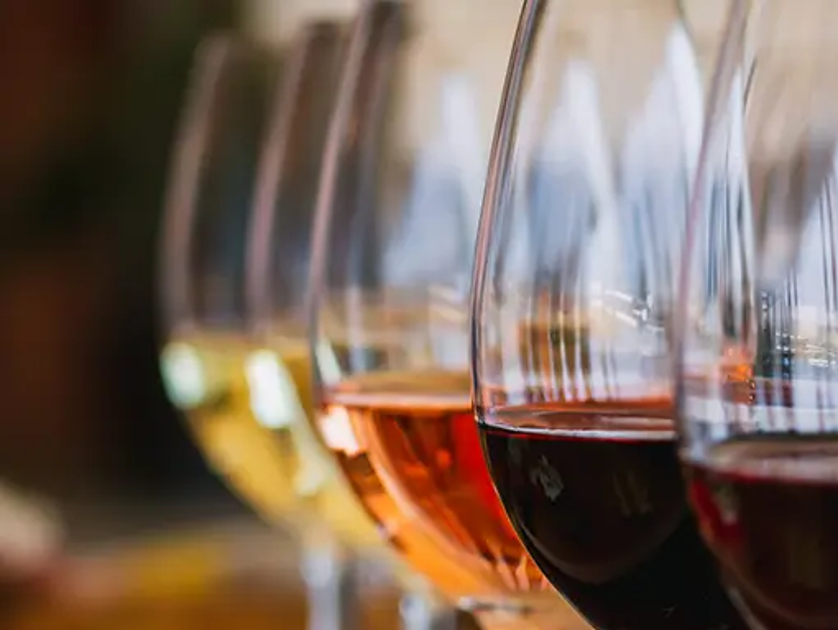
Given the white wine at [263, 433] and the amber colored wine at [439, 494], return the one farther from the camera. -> The white wine
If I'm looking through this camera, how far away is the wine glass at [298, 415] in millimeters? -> 711mm
